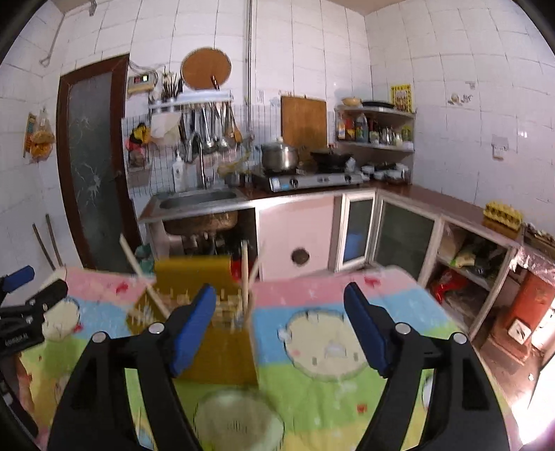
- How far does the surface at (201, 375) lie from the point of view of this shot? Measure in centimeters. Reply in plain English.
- Along the camera's viewing axis, the surface at (201, 375) is 22 cm out.
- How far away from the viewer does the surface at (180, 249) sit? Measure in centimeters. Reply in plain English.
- The distance from the camera to the surface at (180, 249) is 159 cm.
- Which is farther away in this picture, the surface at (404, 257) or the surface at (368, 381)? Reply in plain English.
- Of the pair the surface at (404, 257) and the surface at (368, 381), the one farther out is the surface at (404, 257).
